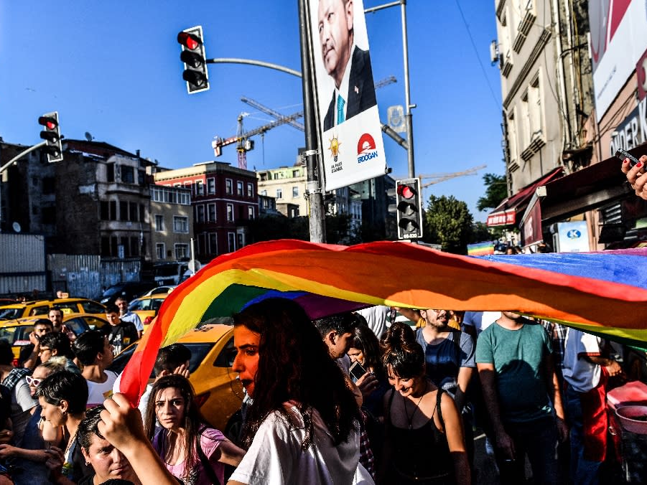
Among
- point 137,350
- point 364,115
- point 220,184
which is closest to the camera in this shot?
point 137,350

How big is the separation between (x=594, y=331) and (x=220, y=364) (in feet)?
19.7

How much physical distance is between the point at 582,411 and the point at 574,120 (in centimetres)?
844

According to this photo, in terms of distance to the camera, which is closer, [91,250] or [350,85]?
[350,85]

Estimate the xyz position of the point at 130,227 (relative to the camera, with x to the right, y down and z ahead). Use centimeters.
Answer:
(-1789, -137, 5344)

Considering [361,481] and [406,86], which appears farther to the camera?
[406,86]

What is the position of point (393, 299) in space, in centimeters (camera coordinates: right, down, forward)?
(28, 23, 225)

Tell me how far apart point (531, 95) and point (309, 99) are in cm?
1154

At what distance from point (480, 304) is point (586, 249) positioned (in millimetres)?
10457

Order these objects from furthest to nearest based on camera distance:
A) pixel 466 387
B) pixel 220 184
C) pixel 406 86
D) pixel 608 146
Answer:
1. pixel 220 184
2. pixel 406 86
3. pixel 608 146
4. pixel 466 387

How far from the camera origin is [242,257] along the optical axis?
2360mm

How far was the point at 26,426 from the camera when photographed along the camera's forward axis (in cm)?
434

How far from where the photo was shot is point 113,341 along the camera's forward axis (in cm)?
1007

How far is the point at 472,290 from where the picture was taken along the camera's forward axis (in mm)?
2078

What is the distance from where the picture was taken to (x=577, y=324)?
79.0 inches

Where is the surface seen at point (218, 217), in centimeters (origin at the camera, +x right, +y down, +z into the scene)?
(-1200, -284, 6579)

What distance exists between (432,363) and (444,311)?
52cm

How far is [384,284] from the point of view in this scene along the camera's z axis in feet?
7.45

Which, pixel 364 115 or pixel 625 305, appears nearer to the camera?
pixel 625 305

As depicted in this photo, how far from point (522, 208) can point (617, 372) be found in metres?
7.32

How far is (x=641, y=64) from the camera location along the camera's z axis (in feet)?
24.3

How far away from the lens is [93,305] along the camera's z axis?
778 inches

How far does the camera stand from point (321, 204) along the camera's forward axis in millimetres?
7081
